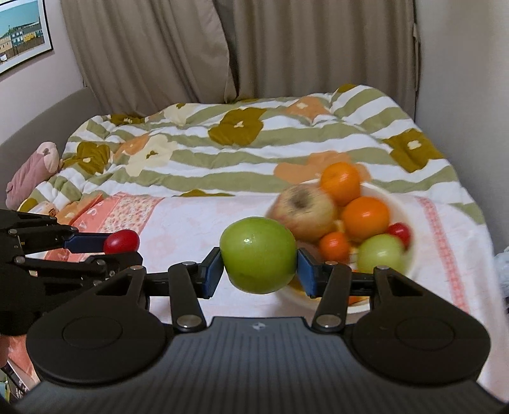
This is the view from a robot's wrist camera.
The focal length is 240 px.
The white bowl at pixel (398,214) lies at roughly 0.27m from the camera.
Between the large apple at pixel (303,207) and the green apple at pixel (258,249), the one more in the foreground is the green apple.
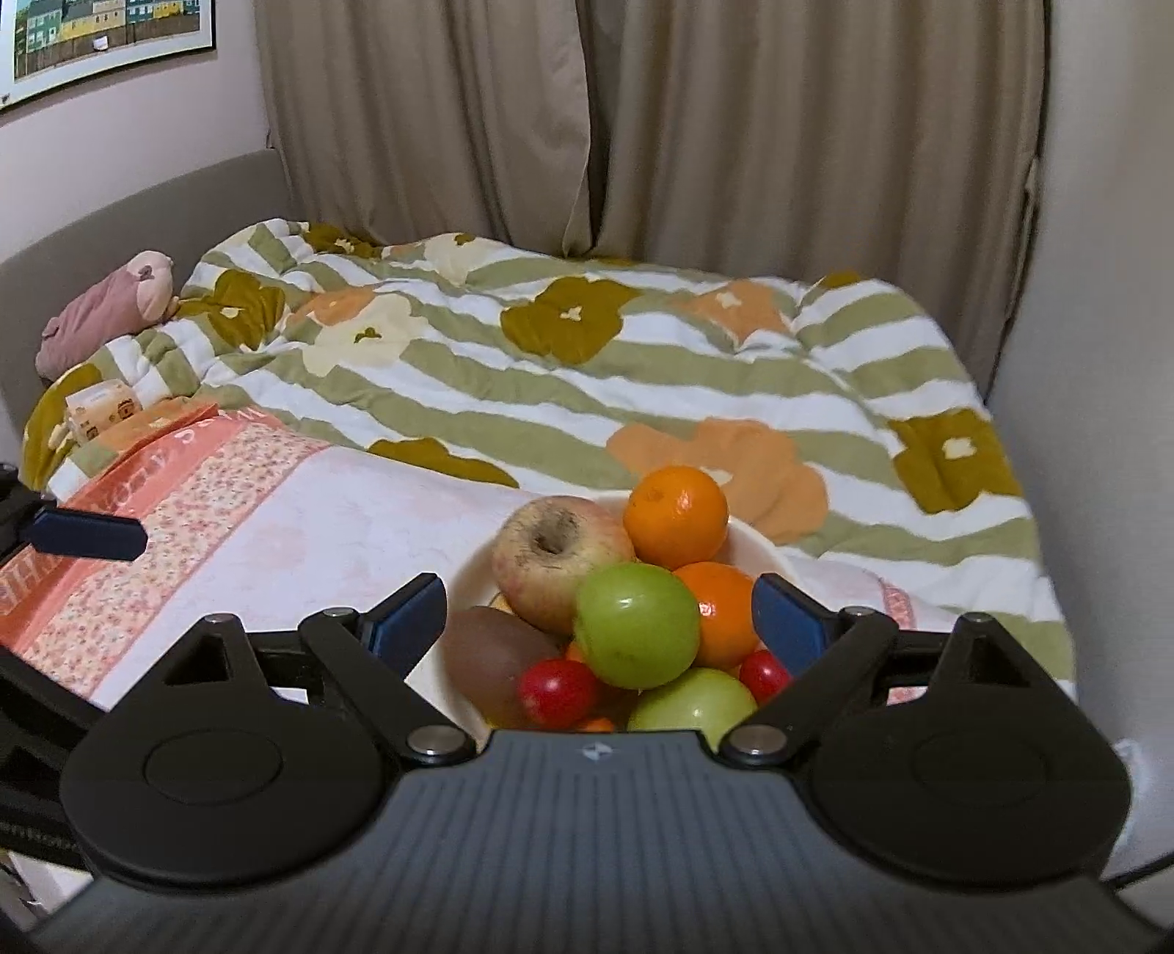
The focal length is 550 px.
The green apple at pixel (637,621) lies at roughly 0.20m from the camera.
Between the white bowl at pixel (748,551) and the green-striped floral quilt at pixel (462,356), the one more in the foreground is the white bowl.
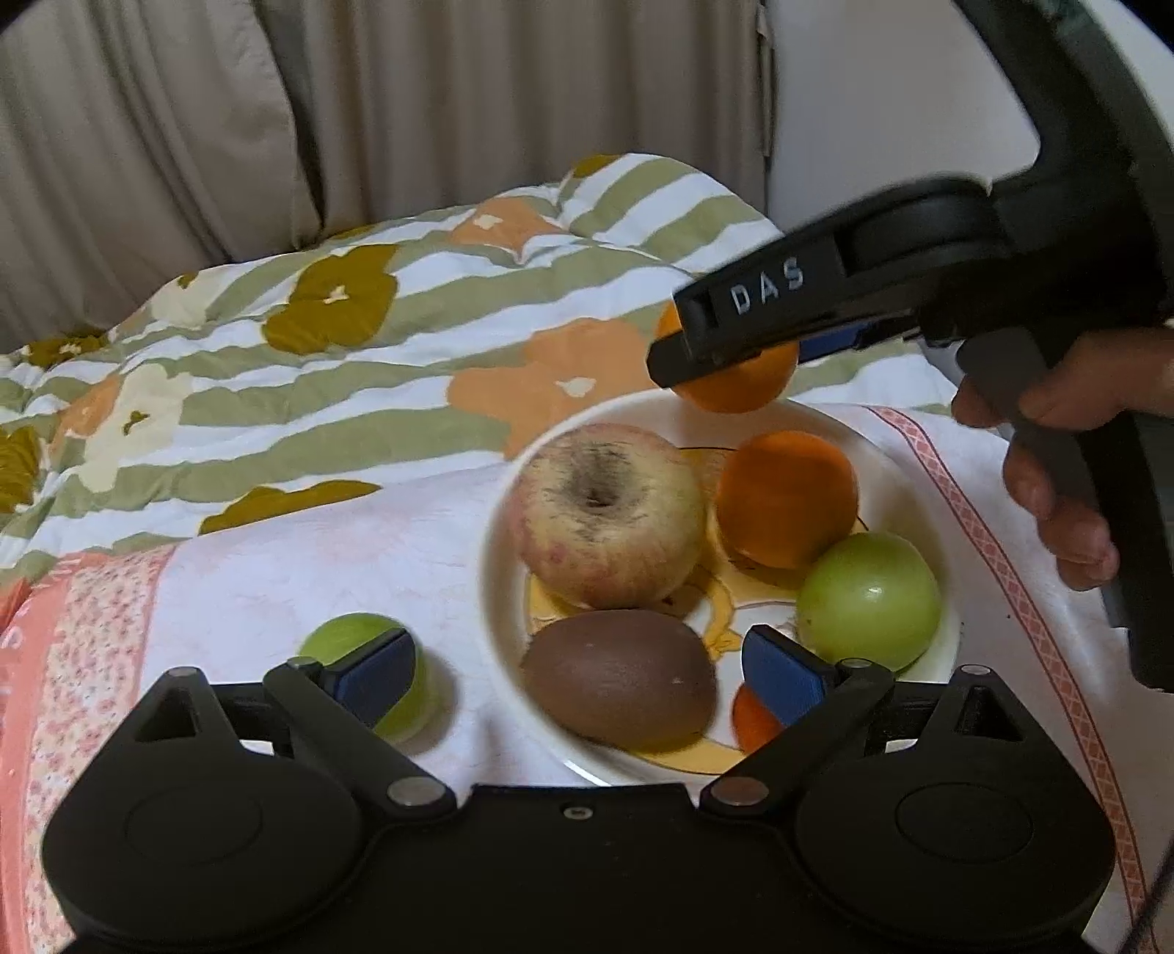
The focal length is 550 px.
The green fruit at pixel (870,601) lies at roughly 0.17m from the camera.
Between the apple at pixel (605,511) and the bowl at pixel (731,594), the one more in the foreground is the apple.
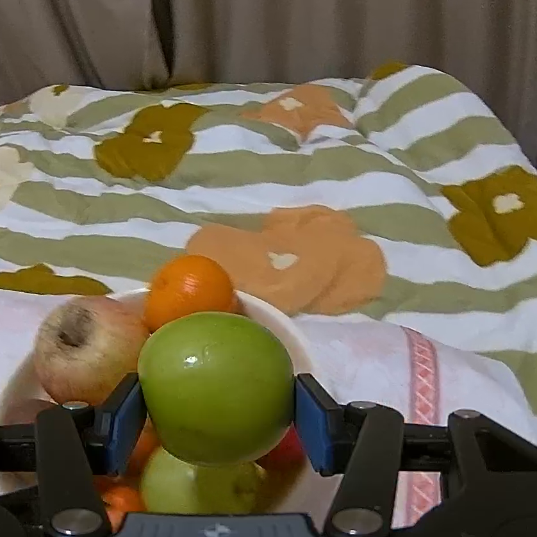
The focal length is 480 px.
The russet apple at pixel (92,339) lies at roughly 0.25m from the camera.
